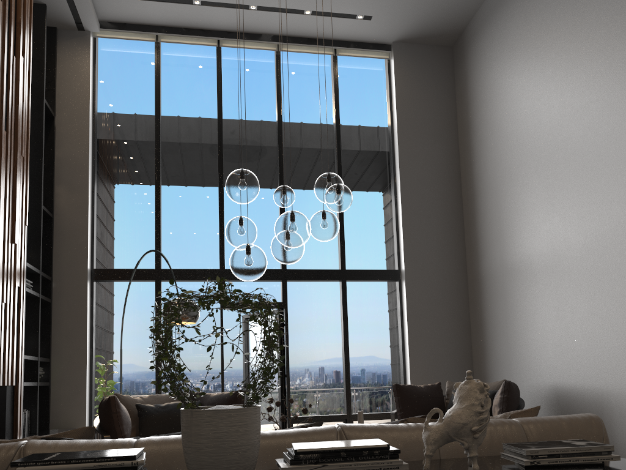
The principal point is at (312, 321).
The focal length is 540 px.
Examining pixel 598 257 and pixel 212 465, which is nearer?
pixel 212 465

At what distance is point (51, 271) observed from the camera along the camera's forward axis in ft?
22.2

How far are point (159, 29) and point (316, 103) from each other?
240cm

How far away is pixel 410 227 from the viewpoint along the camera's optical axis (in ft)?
25.4

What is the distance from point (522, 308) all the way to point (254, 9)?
17.4 ft

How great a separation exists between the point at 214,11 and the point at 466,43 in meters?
3.59

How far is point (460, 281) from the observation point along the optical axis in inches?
306

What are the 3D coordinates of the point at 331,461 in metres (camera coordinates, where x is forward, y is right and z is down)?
(1.40, 0.05, 0.36)

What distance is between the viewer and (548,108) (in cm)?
585

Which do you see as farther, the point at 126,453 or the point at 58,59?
the point at 58,59

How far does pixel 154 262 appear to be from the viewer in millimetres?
7324

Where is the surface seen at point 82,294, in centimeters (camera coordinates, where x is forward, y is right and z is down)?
(686, -296, -36)

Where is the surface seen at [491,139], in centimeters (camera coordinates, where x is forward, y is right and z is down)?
(707, 236, -241)

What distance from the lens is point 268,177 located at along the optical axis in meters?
7.73

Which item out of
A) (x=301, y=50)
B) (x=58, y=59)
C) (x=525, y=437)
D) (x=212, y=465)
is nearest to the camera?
(x=212, y=465)

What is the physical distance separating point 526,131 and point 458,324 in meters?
2.71

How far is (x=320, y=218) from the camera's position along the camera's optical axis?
399cm

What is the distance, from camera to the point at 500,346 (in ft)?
22.7

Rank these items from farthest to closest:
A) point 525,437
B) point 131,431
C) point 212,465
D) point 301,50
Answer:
point 301,50 > point 131,431 > point 525,437 > point 212,465

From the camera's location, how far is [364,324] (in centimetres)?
774

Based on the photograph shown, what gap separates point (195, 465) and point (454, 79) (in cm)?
827

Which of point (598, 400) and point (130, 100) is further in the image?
point (130, 100)

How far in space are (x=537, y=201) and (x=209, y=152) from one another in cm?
443
